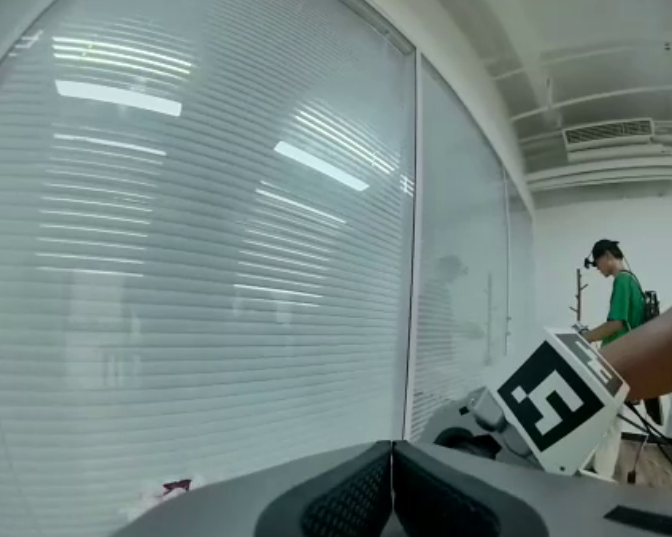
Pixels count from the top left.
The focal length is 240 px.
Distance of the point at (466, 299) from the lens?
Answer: Its depth is about 89.1cm.
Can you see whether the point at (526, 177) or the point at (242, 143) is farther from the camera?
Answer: The point at (526, 177) is more distant.
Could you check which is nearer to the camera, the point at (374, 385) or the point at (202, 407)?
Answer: The point at (202, 407), I think.
